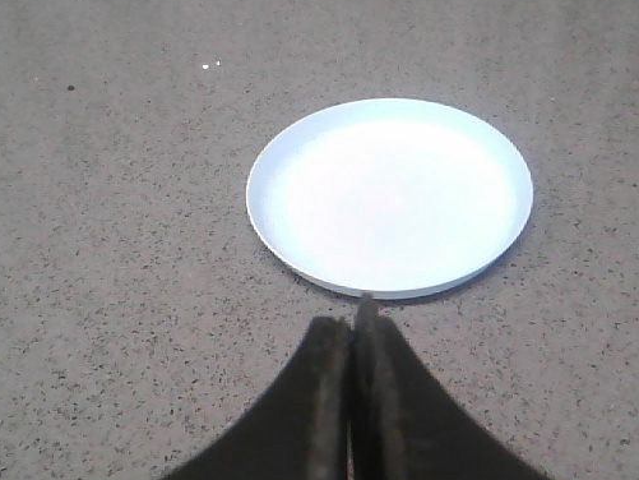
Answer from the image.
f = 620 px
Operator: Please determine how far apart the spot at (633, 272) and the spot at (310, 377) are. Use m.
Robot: 0.322
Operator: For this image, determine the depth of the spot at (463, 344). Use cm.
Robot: 33.8
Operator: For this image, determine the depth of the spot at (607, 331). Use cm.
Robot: 33.4
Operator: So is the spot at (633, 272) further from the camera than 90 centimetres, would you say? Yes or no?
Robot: No
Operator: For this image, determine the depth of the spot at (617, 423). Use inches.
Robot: 11.8
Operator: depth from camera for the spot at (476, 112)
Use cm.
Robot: 48.2
